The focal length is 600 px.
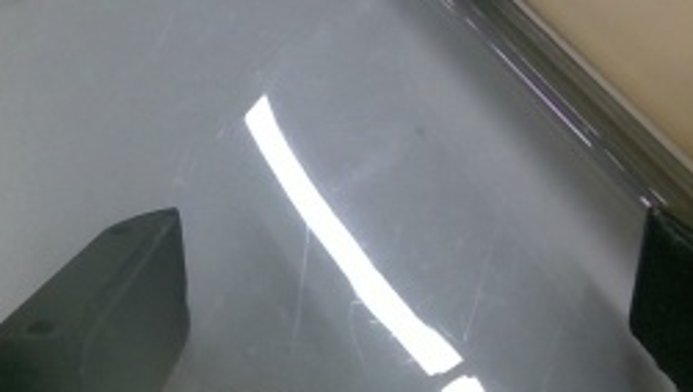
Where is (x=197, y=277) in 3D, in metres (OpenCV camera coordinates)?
(-0.028, 0.015, 0.113)

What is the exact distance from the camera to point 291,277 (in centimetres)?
11.2

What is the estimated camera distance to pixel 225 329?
0.108m

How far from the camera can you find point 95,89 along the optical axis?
0.137 meters

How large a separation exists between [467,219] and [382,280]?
0.021m

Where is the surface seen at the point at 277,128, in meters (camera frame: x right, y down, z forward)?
(-0.015, -0.015, 0.130)

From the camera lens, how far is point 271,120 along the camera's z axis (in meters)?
0.131

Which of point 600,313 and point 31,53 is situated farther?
point 31,53

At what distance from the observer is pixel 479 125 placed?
0.422 feet

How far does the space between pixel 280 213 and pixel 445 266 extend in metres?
0.034

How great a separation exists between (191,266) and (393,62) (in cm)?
6.5

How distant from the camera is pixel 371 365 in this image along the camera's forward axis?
0.104m

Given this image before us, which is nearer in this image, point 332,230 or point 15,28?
point 332,230

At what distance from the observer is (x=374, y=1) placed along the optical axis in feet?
0.487

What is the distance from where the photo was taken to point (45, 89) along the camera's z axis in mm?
137

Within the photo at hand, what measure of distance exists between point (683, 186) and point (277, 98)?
0.283 feet

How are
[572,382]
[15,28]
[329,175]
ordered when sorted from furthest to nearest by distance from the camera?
[15,28] → [329,175] → [572,382]

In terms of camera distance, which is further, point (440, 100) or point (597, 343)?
point (440, 100)

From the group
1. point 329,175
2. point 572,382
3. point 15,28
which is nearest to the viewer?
point 572,382

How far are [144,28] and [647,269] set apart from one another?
121 millimetres

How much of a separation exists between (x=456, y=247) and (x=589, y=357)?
0.100 ft

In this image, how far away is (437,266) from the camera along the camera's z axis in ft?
0.369

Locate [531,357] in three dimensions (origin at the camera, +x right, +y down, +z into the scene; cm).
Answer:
(3.2, 2.8, 10.3)
